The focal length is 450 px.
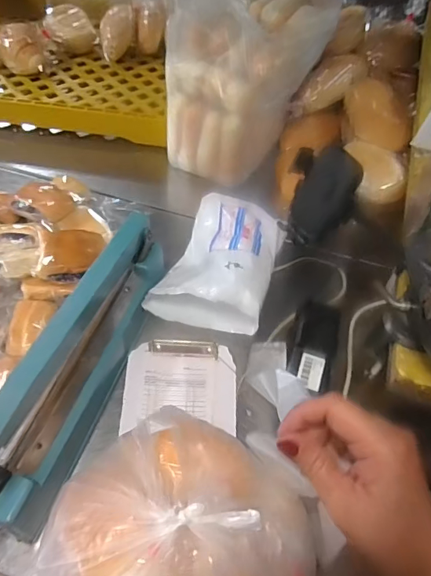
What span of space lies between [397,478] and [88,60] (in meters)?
1.112

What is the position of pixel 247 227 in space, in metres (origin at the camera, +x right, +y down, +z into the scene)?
(0.048, -0.093, 0.726)

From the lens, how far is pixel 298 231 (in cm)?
58.2

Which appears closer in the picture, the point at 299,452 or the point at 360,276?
the point at 299,452

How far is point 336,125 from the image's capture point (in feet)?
3.019

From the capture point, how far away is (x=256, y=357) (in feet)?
2.156

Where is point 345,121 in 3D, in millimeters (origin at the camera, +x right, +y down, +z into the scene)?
(241, -306, 887)

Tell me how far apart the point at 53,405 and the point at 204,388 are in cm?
20.3

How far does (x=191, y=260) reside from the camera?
0.717 meters

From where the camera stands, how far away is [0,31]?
0.996 m

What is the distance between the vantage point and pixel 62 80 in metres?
1.035

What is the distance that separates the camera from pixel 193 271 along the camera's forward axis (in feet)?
2.198

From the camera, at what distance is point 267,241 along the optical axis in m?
0.740

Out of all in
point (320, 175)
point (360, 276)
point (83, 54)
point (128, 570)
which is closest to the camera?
point (128, 570)

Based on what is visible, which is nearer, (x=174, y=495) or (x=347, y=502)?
(x=347, y=502)

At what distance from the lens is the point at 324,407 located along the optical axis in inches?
11.07

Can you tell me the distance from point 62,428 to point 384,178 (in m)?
0.673

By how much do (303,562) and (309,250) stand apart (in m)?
0.549

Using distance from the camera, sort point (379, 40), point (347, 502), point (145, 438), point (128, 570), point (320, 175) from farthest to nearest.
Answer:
point (379, 40) → point (320, 175) → point (145, 438) → point (128, 570) → point (347, 502)

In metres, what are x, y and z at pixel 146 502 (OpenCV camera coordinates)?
(-0.056, 0.175, 0.353)

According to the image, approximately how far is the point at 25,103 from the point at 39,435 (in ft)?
2.231

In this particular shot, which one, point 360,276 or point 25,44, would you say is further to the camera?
point 25,44

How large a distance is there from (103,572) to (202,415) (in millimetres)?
279
